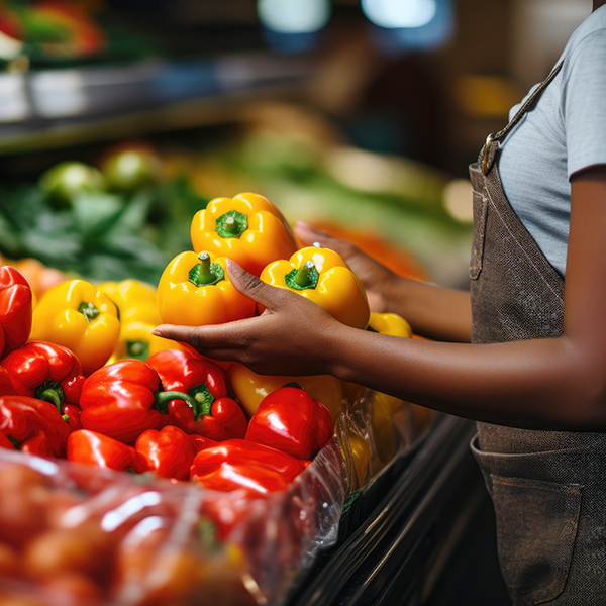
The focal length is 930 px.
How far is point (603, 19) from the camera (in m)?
0.68
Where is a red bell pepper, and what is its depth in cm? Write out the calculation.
Position in the image: (244, 468)
Edge pixels: (192, 465), (302, 470)
Apparent size = sqrt((302 - 192)^2 + (470 - 465)^2) = 110 px
Physical size ≈ 8.6 cm
Depth = focal length * physical size / apparent size = 930 * 8.6 / 110 = 72.7 cm
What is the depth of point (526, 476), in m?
0.81
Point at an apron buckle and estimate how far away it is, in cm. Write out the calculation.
Position in the image: (487, 154)
Edge pixels: (484, 175), (491, 132)
Apparent size = sqrt((491 - 484)^2 + (175 - 132)^2) = 44 px
Physical size ≈ 3.5 cm
Depth = focal length * physical size / apparent size = 930 * 3.5 / 44 = 74.0 cm
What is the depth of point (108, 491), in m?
0.61
